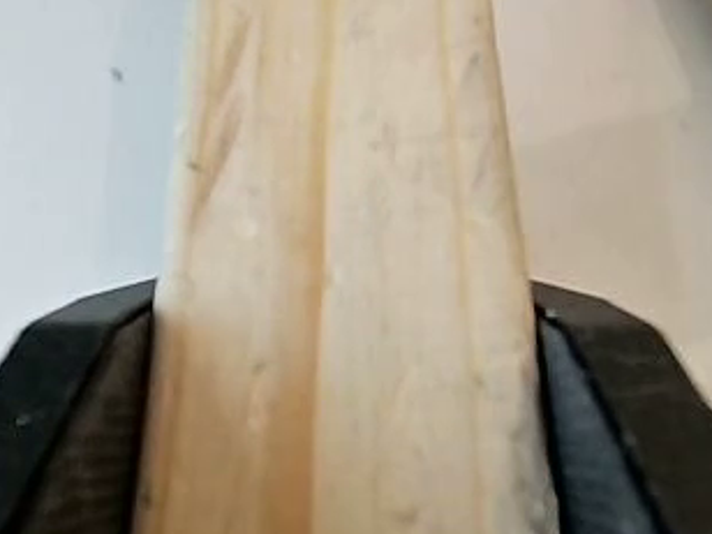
Q1. Find the depth of the point at column 424, row 61. Give it in centimetres. Reply in plain English.
A1. About 9.2 cm.

Q2. Does the point at column 389, row 223 lie beyond 20 cm of the camera? Reply YES or NO.
A2. NO.

Q3. distance camera the point at column 234, row 276
Give it in centimetres. Reply in plain English.
A3. Somewhere near 7.9 cm.

Q4. distance from the point at column 190, row 301 to the point at column 424, row 61? Give it in centimetres. Reply in plain English.
A4. Around 4.4 cm, point to point.

Q5. camera to the point at column 334, row 488 distance pls
Give it in centimetres. Reply in plain English.
A5. The point at column 334, row 488 sits about 7.0 cm away.

Q6. How far is the point at column 190, row 301 from me, looking through this camera? Give it in centimetres. Reply in plain English.
A6. Looks like 7.8 cm.

Q7. What distance separates the point at column 179, row 354 from the camera? Give it in centimetres. Reply in plain English.
A7. I'd estimate 7.4 cm.

Q8. Could you tell me how far apart the point at column 179, row 354 and the point at column 234, row 276 really are? Give it in centimetres. Reply in plain English.
A8. Looks like 1.1 cm.

